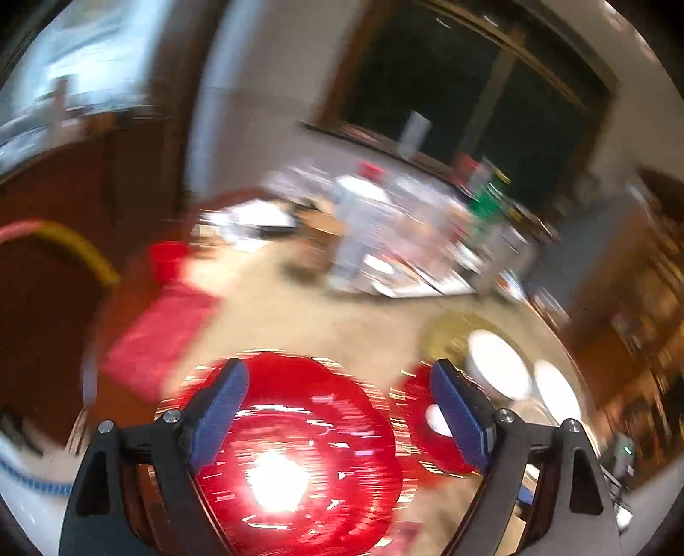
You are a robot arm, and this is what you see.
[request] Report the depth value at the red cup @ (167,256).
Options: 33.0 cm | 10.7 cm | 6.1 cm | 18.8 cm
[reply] 33.0 cm
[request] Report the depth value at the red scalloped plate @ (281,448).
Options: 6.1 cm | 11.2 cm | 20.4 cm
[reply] 20.4 cm
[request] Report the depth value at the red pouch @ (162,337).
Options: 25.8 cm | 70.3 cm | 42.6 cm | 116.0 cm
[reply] 25.8 cm
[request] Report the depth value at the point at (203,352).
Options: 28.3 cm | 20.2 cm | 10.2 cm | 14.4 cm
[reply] 28.3 cm
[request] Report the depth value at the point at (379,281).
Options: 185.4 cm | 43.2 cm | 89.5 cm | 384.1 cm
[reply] 43.2 cm
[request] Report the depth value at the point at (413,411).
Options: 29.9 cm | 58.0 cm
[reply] 29.9 cm
